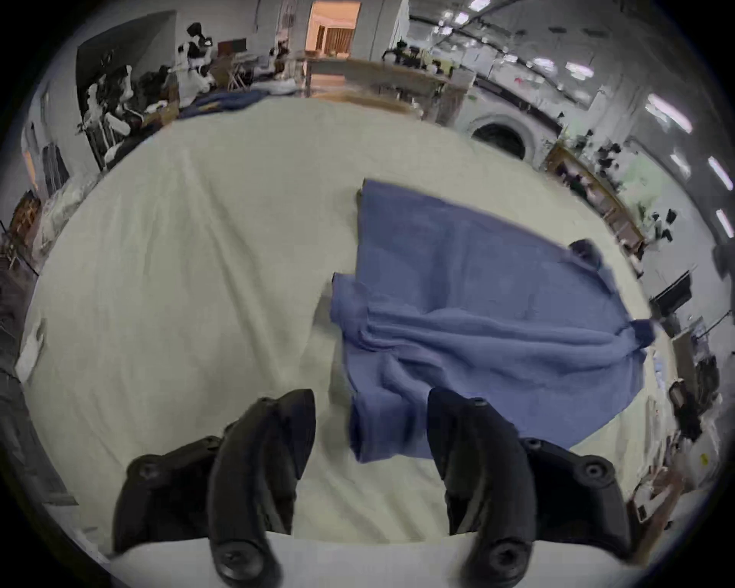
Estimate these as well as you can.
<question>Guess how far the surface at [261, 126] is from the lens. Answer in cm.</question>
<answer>34.1cm</answer>
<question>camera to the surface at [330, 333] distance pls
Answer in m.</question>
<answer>0.169m</answer>
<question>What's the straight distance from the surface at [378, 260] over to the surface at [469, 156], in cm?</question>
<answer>46.5cm</answer>
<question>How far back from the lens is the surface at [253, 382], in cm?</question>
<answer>13.8cm</answer>
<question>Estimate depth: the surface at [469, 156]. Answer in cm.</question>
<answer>44.2cm</answer>
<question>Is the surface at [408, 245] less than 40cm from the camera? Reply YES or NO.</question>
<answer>YES</answer>
